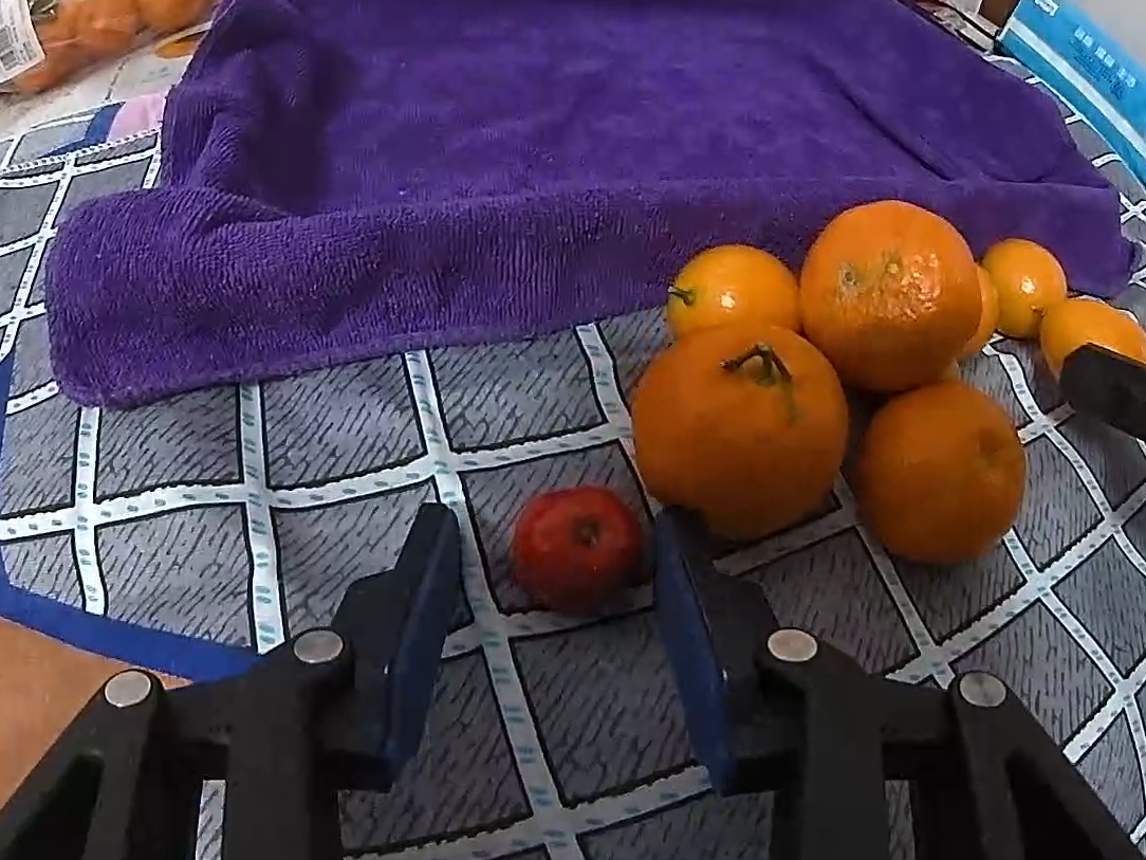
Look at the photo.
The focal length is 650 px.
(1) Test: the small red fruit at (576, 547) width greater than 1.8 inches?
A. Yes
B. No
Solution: B
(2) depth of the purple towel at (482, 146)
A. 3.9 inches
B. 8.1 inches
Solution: B
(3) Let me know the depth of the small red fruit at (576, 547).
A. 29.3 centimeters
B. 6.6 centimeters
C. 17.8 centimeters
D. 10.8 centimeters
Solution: D
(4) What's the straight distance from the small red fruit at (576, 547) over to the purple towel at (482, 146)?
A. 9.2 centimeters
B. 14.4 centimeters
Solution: B
